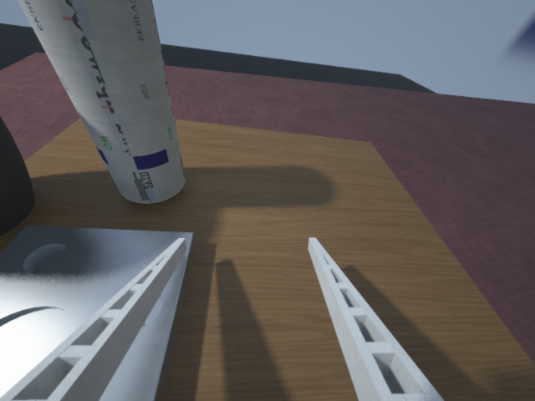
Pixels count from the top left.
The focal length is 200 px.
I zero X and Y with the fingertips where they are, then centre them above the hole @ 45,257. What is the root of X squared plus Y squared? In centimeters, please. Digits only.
11.4
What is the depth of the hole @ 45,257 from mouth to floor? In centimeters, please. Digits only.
0.3
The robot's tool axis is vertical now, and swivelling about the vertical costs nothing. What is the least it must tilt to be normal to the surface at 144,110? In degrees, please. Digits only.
90
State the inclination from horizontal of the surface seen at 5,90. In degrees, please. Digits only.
0
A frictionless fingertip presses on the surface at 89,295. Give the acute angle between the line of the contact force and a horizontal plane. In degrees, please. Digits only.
90
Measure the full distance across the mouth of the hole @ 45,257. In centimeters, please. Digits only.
1.9
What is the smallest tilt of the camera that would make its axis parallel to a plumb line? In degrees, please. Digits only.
44
